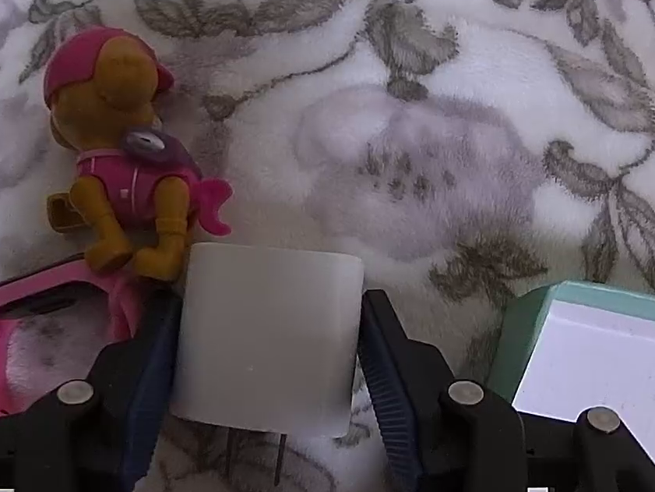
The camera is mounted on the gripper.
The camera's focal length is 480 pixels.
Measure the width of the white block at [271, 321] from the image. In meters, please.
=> 0.039m
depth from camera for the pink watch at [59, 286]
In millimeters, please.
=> 122mm
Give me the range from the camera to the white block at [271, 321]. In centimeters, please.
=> 10.2cm
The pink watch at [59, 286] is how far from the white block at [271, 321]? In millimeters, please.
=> 62mm
